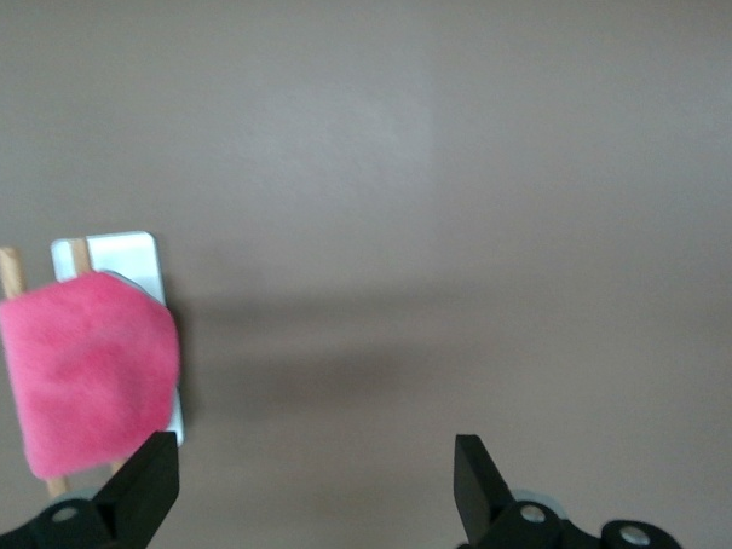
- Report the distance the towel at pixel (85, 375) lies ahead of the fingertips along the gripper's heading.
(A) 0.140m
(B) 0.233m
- (B) 0.233m
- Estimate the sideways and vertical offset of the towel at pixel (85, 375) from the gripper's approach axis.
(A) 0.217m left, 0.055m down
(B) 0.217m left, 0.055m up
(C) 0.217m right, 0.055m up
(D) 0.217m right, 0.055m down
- (A) 0.217m left, 0.055m down
